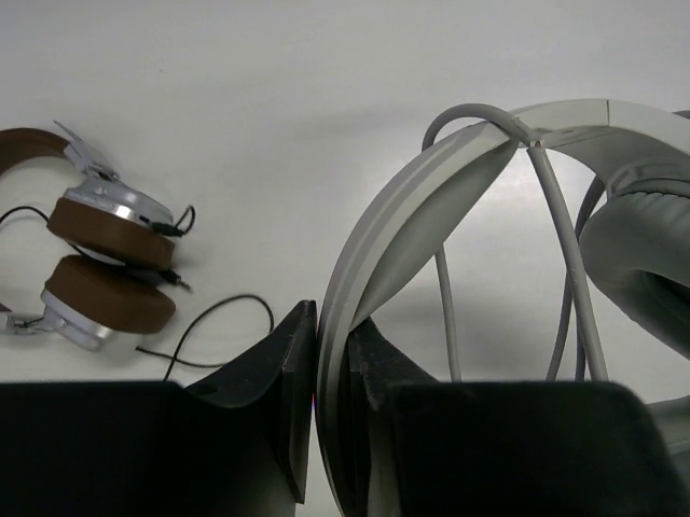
Between point (305,417) and point (417,298), the lens is nearest to point (305,417).
Point (254,366) has a depth from the camera of 8.8 centimetres.
From the lens, point (297,87) is about 34.2 centimetres away.
The vector from point (456,243) to point (119,169) has a length of 27.7 centimetres.
The photo places point (42,88) at a depth of 35.0 centimetres.
The distance from the camera to point (119,169) is 34.0 centimetres.
The actual distance between point (254,366) and point (42,88) is close to 39.1 centimetres.
